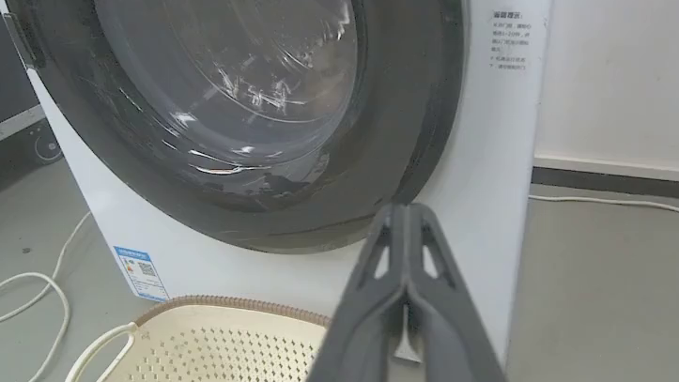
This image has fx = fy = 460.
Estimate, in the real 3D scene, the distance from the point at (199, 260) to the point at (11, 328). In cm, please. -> 41.8 centimetres.
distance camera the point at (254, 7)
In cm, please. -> 47.3 centimetres.
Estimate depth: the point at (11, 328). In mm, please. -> 838 millimetres.
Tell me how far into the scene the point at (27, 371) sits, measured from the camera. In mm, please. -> 750 millimetres.
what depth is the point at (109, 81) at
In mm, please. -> 542 millimetres.
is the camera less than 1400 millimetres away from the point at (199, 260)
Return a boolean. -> True
